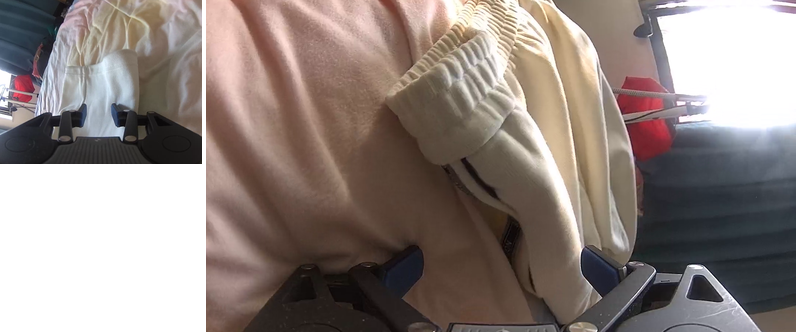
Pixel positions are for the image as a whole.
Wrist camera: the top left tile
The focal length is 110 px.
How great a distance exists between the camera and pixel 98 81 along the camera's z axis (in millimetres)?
217

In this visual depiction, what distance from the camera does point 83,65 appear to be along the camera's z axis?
0.936 ft

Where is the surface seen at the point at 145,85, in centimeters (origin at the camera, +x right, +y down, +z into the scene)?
(6.1, 0.5, 14.5)

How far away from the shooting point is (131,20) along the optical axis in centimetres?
19.5

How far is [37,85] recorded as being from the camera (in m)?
1.36

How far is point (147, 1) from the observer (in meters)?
0.18

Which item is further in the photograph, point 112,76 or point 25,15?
point 25,15

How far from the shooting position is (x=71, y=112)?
3.87 inches

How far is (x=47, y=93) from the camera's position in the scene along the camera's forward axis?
0.46m

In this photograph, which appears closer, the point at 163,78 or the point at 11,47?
the point at 163,78

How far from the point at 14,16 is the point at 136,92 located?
1647 millimetres

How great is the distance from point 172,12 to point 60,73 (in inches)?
15.09

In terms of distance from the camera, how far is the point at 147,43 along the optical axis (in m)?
0.15

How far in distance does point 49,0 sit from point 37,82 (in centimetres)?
113.0

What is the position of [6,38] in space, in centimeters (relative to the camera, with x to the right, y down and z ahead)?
(-121.2, -56.4, 98.7)

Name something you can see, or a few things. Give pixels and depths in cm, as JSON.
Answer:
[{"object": "bed cover", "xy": [171, 46], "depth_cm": 12.7}]

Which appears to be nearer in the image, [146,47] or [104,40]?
[146,47]

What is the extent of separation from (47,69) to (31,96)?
874 mm
